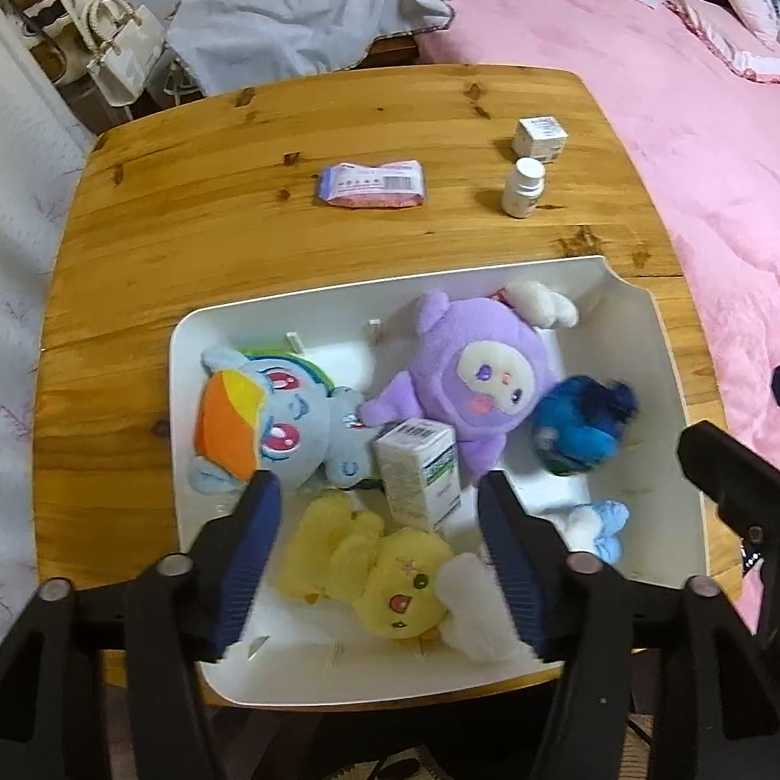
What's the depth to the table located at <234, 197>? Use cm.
Roughly 37.9 centimeters.
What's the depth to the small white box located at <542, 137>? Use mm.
Looks like 338 millimeters.
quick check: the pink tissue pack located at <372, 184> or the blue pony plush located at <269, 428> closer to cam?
It looks like the blue pony plush is nearer.
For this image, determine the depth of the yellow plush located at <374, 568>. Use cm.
I'd estimate 23.4 centimeters.
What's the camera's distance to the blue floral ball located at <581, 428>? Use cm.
About 23.6 centimeters.
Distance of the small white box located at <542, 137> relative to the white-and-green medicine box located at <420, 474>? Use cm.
Around 32.1 centimeters, point to point.
